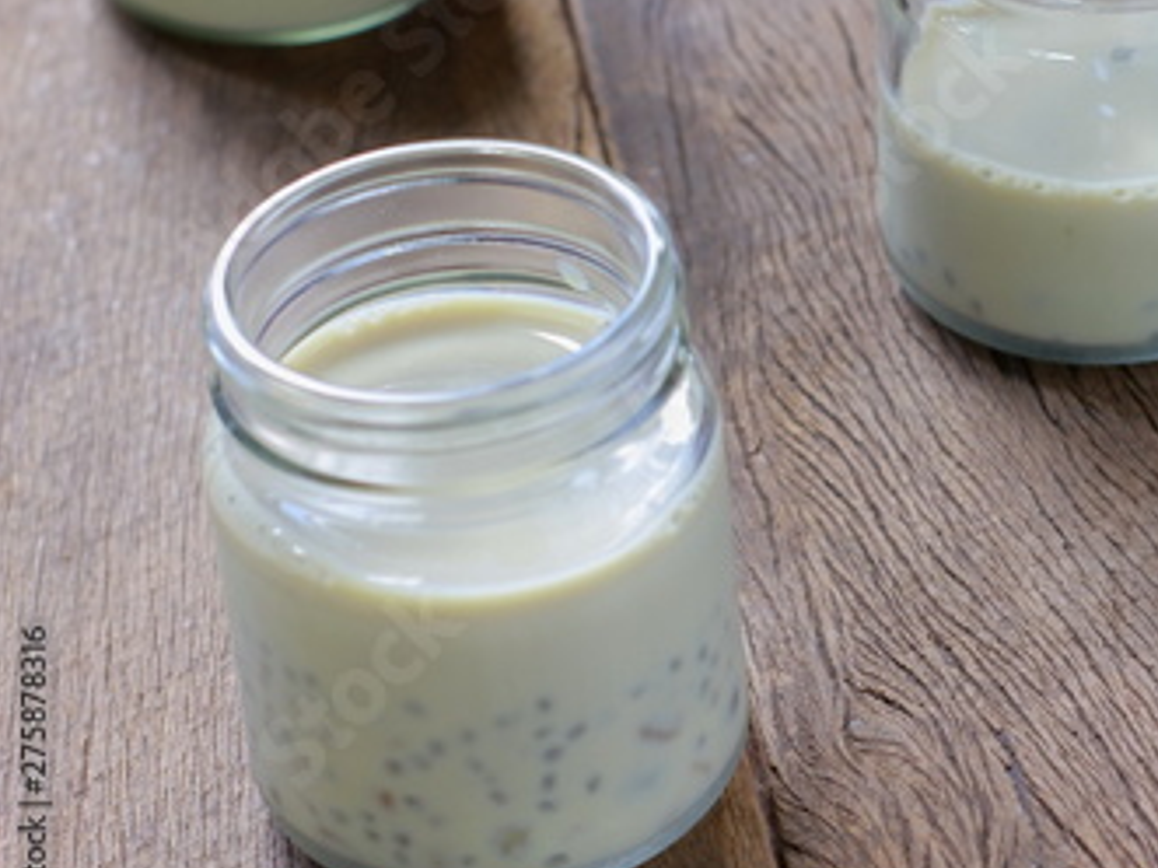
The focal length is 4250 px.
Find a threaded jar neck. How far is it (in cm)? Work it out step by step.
Position in the image: (442, 253)
Edges: (208, 341), (680, 281)
Size in the image = sqrt((680 - 208)^2 + (341 - 281)^2) = 476 px
Physical size: about 6.0 cm
Distance from the camera = focal length * physical size / size in the image = 4250 * 6.0 / 476 = 53.6 cm
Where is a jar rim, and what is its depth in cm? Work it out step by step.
Position in the image: (432, 169)
Edges: (208, 299), (676, 260)
Size in the image = sqrt((676 - 208)^2 + (299 - 260)^2) = 470 px
Physical size: about 5.8 cm
Distance from the camera = focal length * physical size / size in the image = 4250 * 5.8 / 470 = 52.4 cm
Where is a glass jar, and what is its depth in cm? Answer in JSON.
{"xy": [474, 519], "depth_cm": 51.4}
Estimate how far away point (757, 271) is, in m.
0.662
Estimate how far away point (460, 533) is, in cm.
51.7
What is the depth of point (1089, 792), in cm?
55.8
